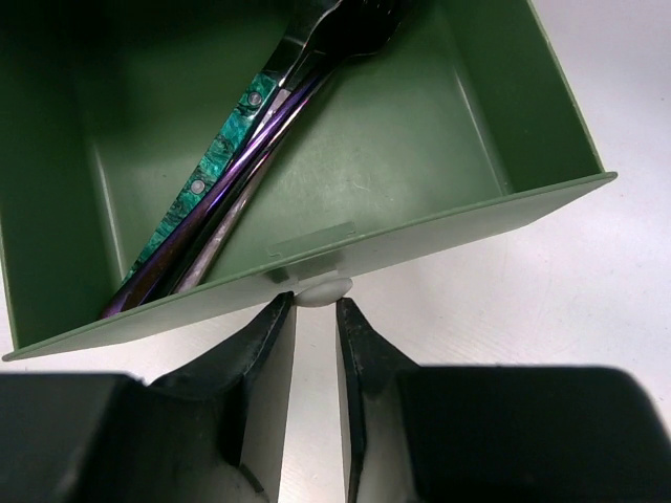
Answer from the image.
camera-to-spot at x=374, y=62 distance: 7.6 inches
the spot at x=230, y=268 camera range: 6.9 inches
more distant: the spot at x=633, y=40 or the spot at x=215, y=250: the spot at x=633, y=40
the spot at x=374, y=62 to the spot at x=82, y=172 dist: 5.6 inches
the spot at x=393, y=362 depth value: 3.4 inches
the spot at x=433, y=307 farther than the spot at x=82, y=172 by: 5.6 inches
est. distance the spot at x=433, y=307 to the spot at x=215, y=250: 7.8 inches
